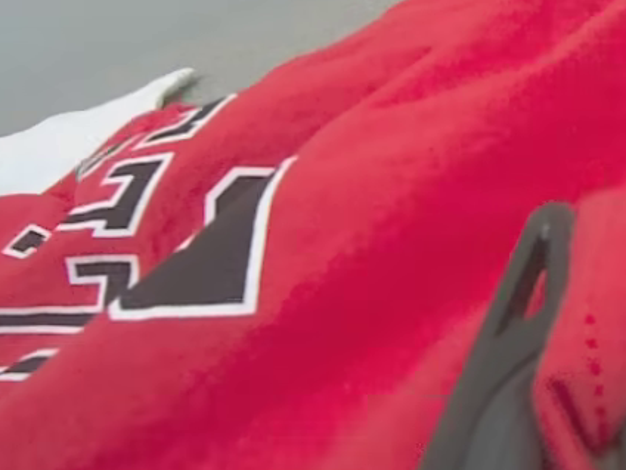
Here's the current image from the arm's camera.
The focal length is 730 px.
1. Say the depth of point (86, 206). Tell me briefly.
25.7 cm, roughly.
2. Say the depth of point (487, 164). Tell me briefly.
16.2 cm, roughly.
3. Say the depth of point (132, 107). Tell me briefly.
35.8 cm, roughly.
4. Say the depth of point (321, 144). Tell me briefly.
18.7 cm, roughly.
